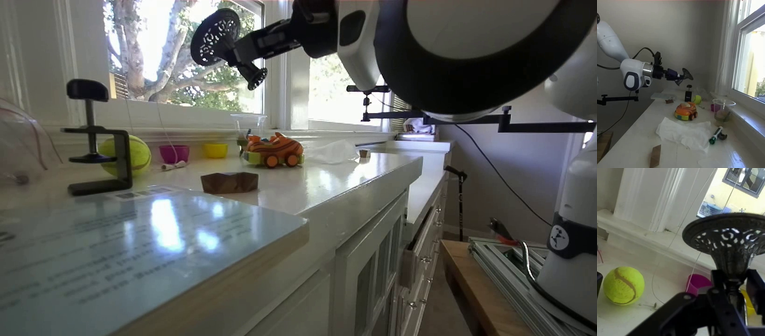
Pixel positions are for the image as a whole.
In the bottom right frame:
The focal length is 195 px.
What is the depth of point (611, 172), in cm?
41.5
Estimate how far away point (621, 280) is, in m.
0.299
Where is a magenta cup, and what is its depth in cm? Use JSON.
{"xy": [696, 282], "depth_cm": 44.6}
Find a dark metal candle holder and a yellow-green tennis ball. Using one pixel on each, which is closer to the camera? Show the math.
Dark metal candle holder: pixel (731, 261), depth ≈ 15.7 cm
Yellow-green tennis ball: pixel (624, 285), depth ≈ 29.9 cm
Compare the depths: 15.7 < 29.9
Answer: dark metal candle holder
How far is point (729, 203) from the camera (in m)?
0.496
